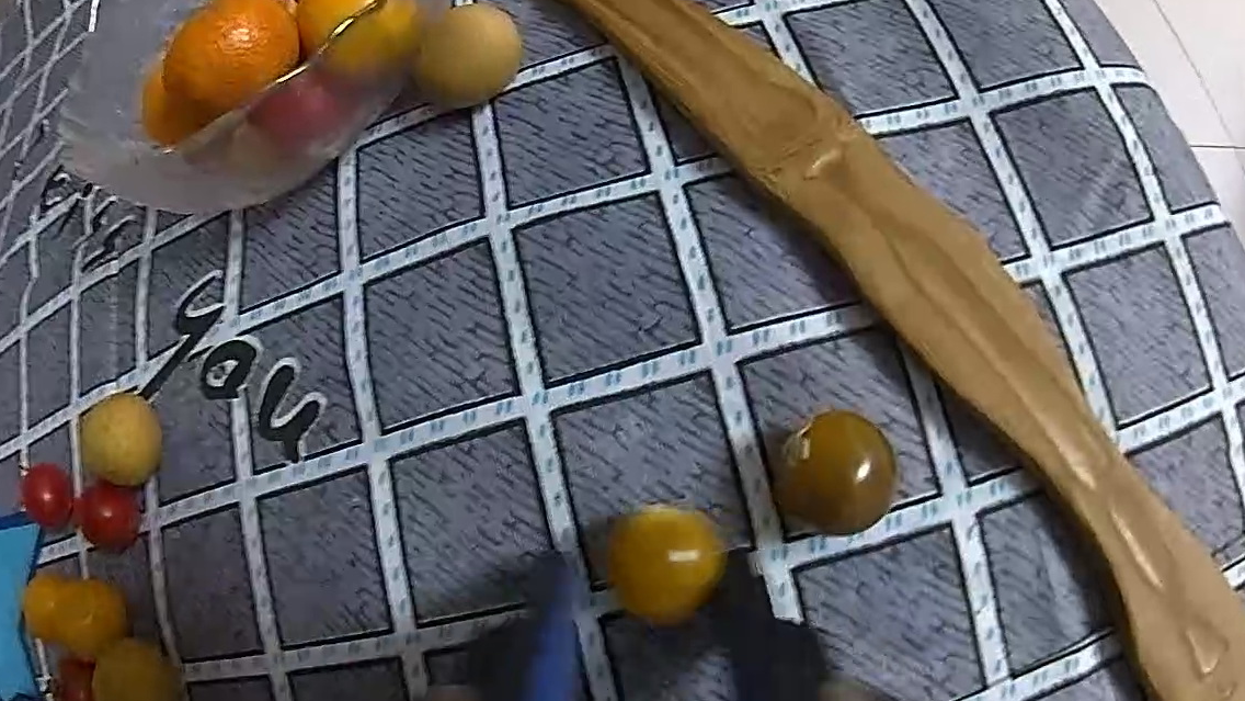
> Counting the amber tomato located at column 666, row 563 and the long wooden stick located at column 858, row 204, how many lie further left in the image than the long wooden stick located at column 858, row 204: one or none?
one
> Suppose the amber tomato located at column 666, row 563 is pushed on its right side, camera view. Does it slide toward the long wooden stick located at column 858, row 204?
no
